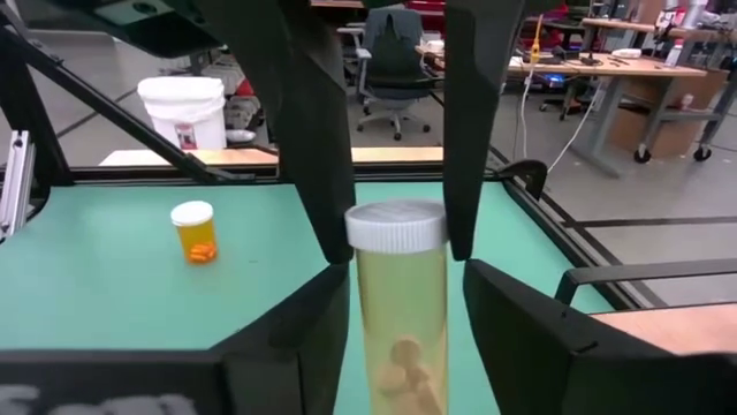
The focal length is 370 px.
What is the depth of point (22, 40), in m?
0.464
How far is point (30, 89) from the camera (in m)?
0.495
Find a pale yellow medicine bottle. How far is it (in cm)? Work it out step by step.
Pixel: (396, 329)
Edge pixels: (362, 313), (445, 304)
Span in the image = √((445 - 362)² + (313 - 304)²) = 83 px
Real span ≈ 2.1 cm
Depth = focal length × real span / span in the image = 370 × 2.1 / 83 = 9.4 cm
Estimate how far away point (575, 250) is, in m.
0.486
